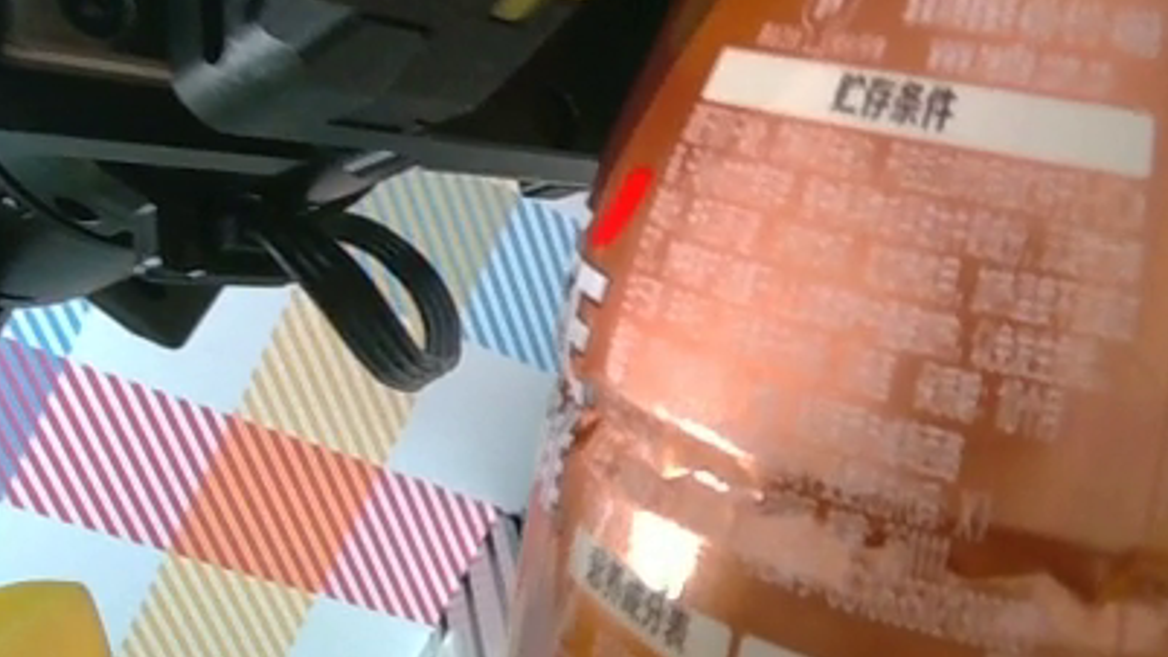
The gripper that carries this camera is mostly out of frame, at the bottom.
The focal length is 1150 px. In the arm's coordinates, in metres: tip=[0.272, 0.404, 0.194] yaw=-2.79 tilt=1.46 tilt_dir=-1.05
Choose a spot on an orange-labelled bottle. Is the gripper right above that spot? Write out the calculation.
Orange-labelled bottle: pixel (963, 518)
Spot straight below the gripper: below the image
Offset right in the image ≈ 0.037 m
Offset up in the image ≈ -0.015 m, ignoring height (the point only appears above the landing spot because of the viewpoint)
Image right, in the arm's axes = (cos(yaw), sin(yaw)) = (cos(-2.79), sin(-2.79)) = (-0.939, -0.344)
Image up, in the arm's axes = (-sin(yaw), cos(yaw)) = (0.344, -0.939)
Move = offset right * image right + offset up * image up = 0.037 * (-0.939, -0.344) + (-0.015) * (0.344, -0.939) = (-0.040, 0.001) m
Target = tip + move = (0.272, 0.404) + (-0.040, 0.001) = (0.232, 0.405) m
Length of the move = sqrt((-0.040)^2 + 0.001^2) = 0.040 m
Lined up (within 0.02 m)? 0.040 >= 0.02, so no
